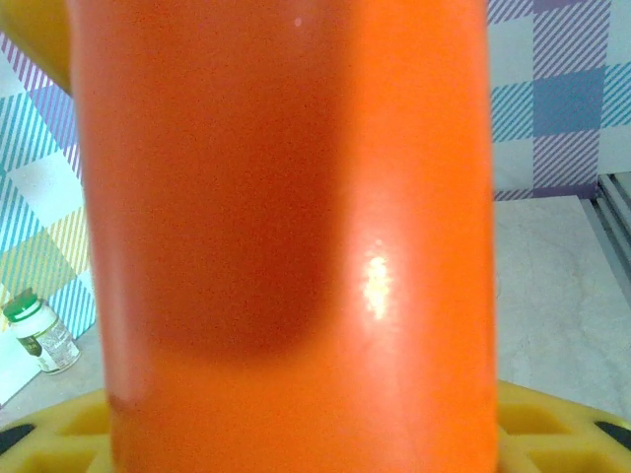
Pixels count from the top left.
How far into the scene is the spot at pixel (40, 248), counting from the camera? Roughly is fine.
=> It's roughly 558 mm from the lens.
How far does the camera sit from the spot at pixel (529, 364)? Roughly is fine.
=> Estimated at 352 mm.
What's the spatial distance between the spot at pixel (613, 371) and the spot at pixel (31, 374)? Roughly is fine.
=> They're about 682 mm apart.
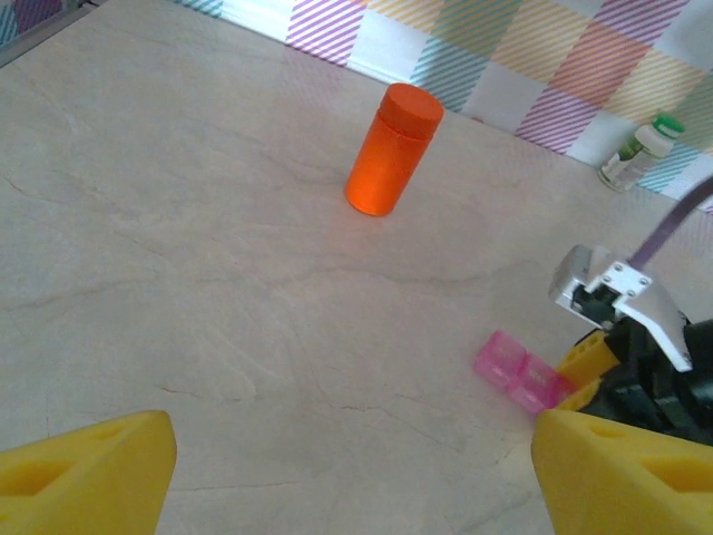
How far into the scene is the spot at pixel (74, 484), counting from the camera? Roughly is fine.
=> It's roughly 62 mm from the lens.
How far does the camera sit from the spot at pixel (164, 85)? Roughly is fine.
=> Estimated at 438 mm.
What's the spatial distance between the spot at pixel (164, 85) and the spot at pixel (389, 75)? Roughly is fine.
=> They're about 305 mm apart.
